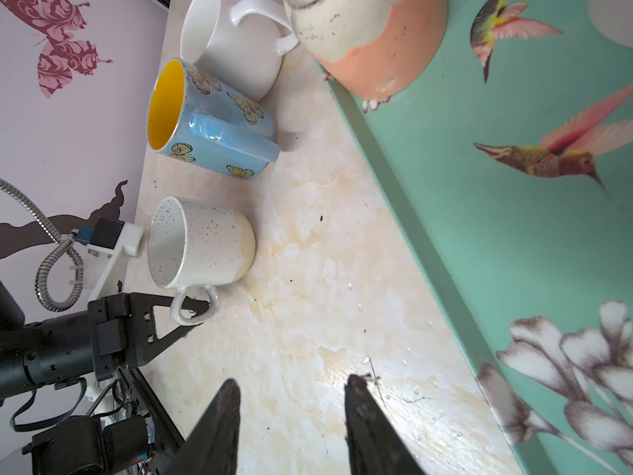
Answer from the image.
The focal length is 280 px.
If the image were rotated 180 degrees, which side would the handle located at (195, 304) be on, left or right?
Right

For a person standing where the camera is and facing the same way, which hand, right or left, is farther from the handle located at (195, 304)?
Right

